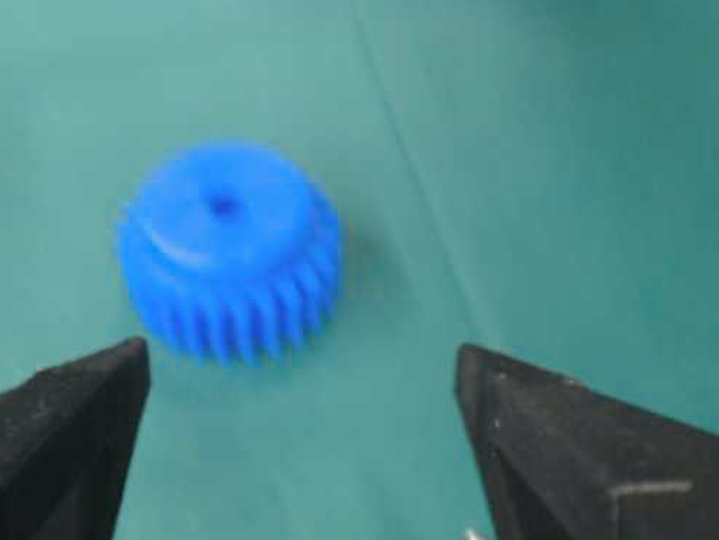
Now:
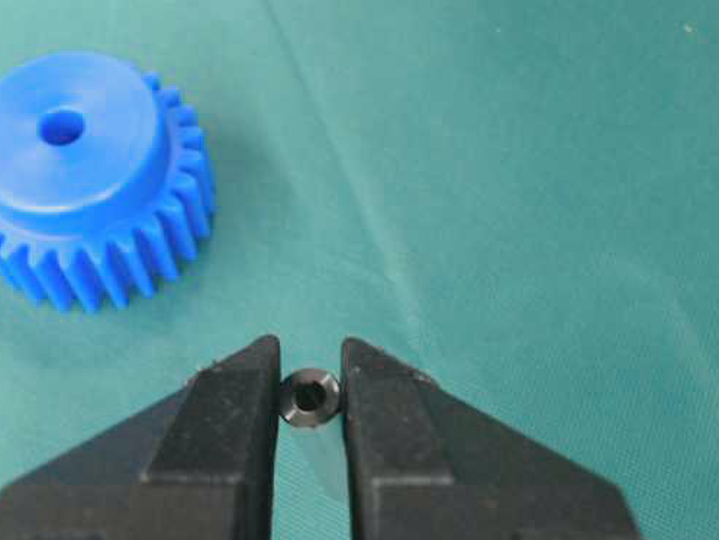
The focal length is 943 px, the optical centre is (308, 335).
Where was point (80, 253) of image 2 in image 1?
[221, 305]
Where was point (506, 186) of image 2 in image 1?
[601, 300]
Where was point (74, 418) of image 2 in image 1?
[195, 453]
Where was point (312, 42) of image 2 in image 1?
[435, 162]
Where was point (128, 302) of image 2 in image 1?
[256, 360]
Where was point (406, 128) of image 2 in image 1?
[513, 242]
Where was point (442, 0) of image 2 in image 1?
[553, 140]
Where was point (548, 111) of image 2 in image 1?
[643, 241]
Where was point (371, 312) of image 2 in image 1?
hidden
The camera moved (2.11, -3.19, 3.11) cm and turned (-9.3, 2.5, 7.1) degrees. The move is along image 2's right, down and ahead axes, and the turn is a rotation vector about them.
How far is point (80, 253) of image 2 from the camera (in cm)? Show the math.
Match in image 1: (221, 305)
Lens distortion: small
Corrected for the turn = (221, 305) rotated by (9.3, -2.5, -7.1) degrees = (165, 163)
Shift in y = 163 - 253 = -90 px
Pixels from centre = 163 - 335 = -172 px
Depth = (focal length · move down - pixels from centre · move ahead) / shift = (943 · (-3.19) - (-172) · 3.11) / (-90) = (-3008.17 - (-534.92)) / (-90) = -2473.25 / (-90) = 27.5 cm
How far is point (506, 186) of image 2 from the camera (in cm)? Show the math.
Match in image 1: (601, 300)
Lens distortion: small
Corrected for the turn = (601, 300) rotated by (9.3, -2.5, -7.1) degrees = (546, 112)
Shift in y = 112 - 186 = -74 px
Pixels from centre = 112 - 335 = -223 px
Depth = (focal length · move down - pixels from centre · move ahead) / shift = (943 · (-3.19) - (-223) · 3.11) / (-74) = (-3008.17 - (-693.53)) / (-74) = -2314.64 / (-74) = 31.3 cm
